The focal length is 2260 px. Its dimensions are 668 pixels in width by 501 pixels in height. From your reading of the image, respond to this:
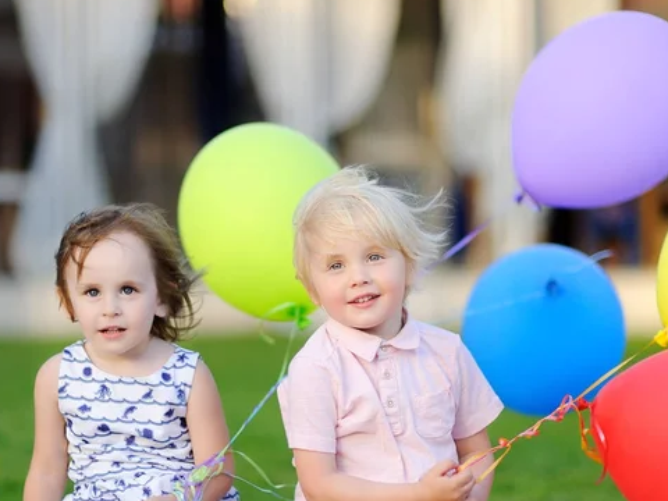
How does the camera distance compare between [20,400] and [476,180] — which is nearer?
[20,400]

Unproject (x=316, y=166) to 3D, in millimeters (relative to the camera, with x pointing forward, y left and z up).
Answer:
(5393, 42, 201)

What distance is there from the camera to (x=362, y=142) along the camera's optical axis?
18830 mm

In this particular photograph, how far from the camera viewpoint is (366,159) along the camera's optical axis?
61.6ft

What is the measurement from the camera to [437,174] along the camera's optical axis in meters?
18.8

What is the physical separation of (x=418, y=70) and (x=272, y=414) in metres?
9.23

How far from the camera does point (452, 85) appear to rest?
59.1 feet

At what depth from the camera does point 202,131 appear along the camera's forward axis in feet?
60.9

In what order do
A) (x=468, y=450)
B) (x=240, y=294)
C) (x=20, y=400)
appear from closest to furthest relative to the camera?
(x=468, y=450), (x=240, y=294), (x=20, y=400)

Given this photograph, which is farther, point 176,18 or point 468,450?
point 176,18

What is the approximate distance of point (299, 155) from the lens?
5371mm

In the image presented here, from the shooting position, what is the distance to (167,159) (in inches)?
736

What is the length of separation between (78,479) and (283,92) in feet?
43.6

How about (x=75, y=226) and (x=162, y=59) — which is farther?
(x=162, y=59)

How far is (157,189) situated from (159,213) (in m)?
14.2

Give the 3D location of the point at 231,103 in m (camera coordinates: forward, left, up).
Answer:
(18.56, 0.84, 1.21)

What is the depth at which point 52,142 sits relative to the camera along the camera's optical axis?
1671cm

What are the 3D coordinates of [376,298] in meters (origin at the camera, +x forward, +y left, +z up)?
(3.94, -0.07, -0.08)

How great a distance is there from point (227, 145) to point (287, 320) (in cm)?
48

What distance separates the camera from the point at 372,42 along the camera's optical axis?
58.2 feet

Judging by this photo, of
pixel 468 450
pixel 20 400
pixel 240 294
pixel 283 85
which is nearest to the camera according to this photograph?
pixel 468 450

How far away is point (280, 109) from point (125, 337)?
43.7 feet

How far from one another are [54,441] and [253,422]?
5.48 metres
